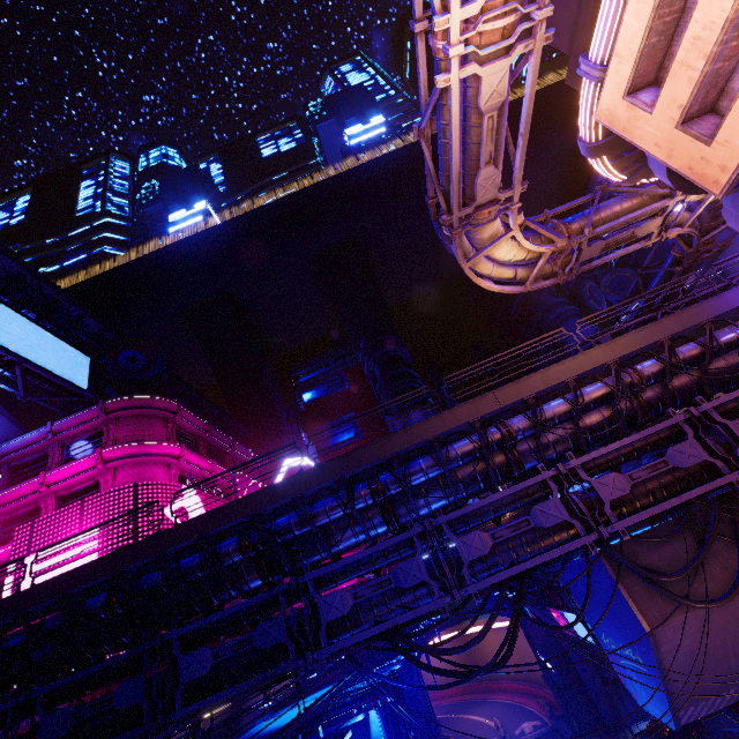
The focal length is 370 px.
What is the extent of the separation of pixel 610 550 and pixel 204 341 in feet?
217

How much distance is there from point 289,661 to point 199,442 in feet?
97.9

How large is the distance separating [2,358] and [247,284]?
40.1 metres

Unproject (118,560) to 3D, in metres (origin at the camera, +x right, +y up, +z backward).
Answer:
(-8.45, -6.43, -12.44)

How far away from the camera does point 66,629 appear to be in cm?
1223

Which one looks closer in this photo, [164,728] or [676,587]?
[164,728]

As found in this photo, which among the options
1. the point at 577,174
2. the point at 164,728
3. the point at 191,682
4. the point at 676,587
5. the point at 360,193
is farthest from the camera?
the point at 577,174

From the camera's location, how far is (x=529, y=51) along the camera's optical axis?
30.8ft

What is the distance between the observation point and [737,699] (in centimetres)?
1387

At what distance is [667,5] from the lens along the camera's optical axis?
20.4 ft

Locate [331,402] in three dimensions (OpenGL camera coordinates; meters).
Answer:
(-6.82, -5.98, -67.19)

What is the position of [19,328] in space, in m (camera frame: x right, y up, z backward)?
(-28.29, 3.31, -29.83)

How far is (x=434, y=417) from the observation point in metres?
12.7

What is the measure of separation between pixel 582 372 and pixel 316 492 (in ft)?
32.6

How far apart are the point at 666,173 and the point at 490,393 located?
752 centimetres

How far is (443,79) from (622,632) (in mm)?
20319

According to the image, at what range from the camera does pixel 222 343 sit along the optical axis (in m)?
65.8

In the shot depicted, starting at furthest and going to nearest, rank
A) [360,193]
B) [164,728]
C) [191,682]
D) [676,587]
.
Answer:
1. [360,193]
2. [676,587]
3. [191,682]
4. [164,728]

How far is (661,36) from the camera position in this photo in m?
6.59

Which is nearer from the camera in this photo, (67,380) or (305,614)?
(305,614)

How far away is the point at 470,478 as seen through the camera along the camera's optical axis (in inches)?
532

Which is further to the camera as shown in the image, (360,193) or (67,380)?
(360,193)

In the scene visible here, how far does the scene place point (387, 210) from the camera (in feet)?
208
